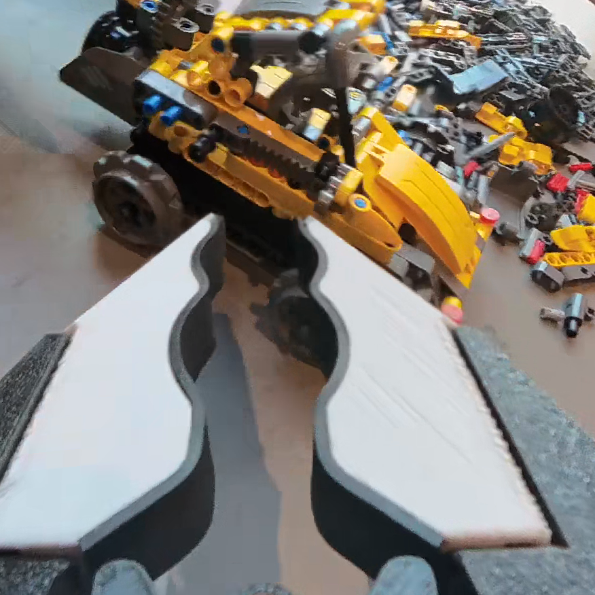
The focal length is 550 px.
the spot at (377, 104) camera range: 30.4 cm
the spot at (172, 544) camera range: 7.2 cm
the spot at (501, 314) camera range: 26.0 cm
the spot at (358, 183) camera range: 19.6 cm
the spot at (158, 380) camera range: 8.4 cm
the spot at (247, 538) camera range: 17.3 cm
